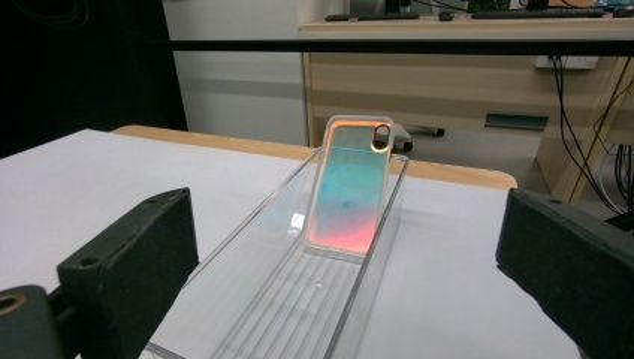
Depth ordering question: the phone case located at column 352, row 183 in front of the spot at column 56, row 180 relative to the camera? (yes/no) yes
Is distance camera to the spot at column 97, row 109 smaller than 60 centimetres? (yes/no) no
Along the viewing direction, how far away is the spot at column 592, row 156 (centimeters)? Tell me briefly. That's 122.8 centimetres.
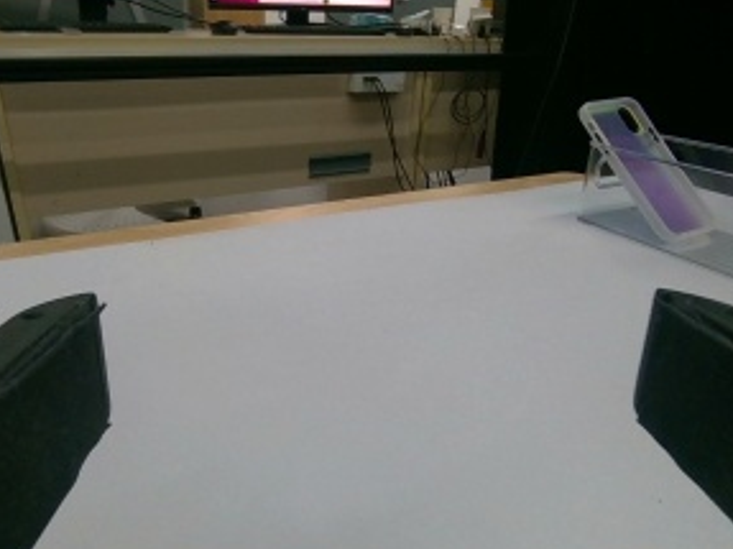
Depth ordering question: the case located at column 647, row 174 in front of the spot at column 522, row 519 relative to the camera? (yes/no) no
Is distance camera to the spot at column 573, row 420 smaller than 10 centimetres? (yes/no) no
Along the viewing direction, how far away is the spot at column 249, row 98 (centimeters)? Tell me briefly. That's 147.7 centimetres.
